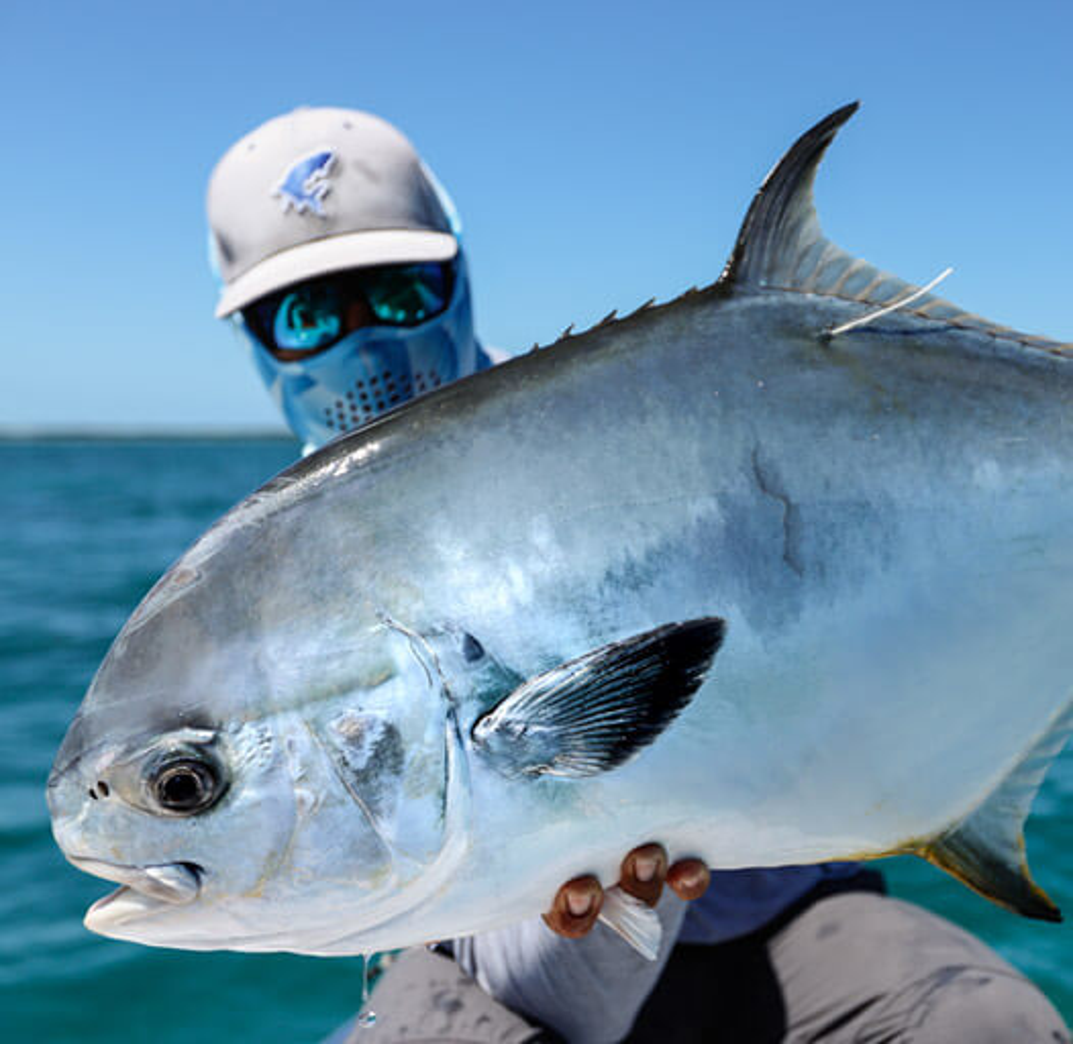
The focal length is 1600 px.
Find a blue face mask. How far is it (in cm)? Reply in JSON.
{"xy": [372, 370], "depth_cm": 117.2}
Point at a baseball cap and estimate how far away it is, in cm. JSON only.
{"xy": [321, 202], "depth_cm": 117.0}
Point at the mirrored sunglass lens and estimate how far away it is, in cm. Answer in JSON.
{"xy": [406, 292], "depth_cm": 117.7}
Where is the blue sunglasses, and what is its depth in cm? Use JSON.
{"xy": [347, 306], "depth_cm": 116.8}
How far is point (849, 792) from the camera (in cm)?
77.7
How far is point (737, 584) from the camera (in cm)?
75.8
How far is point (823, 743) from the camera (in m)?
0.767
